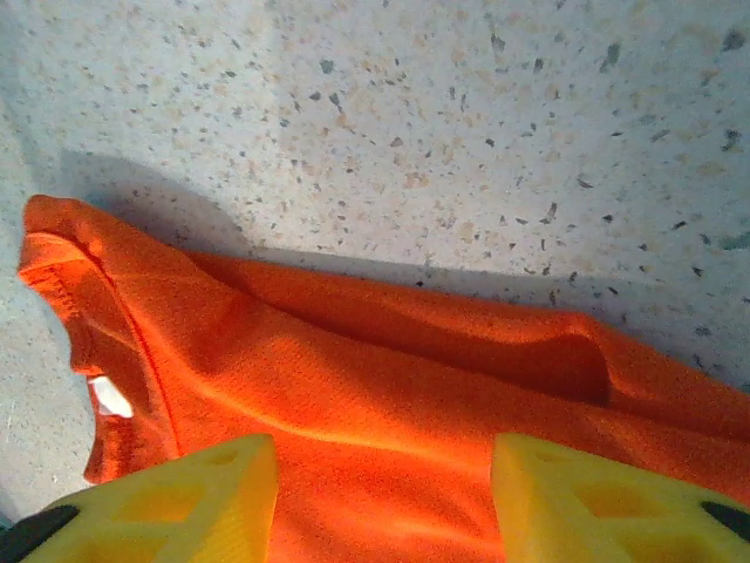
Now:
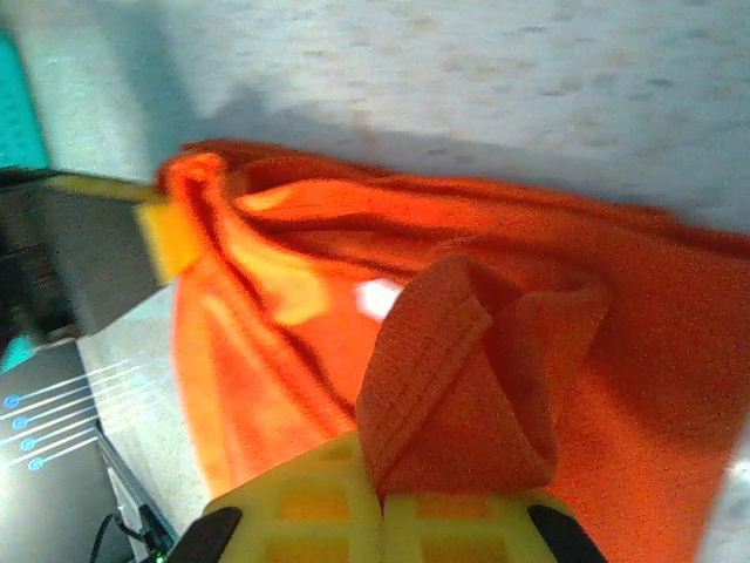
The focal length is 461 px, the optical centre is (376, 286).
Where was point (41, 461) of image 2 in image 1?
out of view
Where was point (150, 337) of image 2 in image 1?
[29, 362]
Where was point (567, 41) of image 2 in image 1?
[547, 239]
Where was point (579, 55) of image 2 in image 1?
[556, 252]
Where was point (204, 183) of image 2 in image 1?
moved
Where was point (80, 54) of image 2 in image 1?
out of view
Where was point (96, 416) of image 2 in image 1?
out of view
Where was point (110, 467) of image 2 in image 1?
out of view
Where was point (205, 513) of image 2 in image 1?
on the gripper
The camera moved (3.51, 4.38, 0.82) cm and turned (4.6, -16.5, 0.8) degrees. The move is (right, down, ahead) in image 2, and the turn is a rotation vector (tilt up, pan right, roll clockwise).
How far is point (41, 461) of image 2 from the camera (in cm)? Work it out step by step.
In image 1: out of view, so can't triangulate
Depth by eye: about 68.2 cm
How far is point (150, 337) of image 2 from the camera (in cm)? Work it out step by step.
In image 1: (29, 362)
Lens distortion: small
Corrected for the turn = (29, 362) rotated by (-4.6, 16.5, -0.8) degrees = (202, 390)
Disparity in y = 390 - 337 = 53 px
Pixels from centre = 390 - 286 = 104 px
Depth = (focal length * move down - pixels from centre * move ahead) / disparity = (461 * 4.38 - 104 * 0.82) / 53 = (2019.18 - 85.28) / 53 = 1933.9 / 53 = 36.5 cm
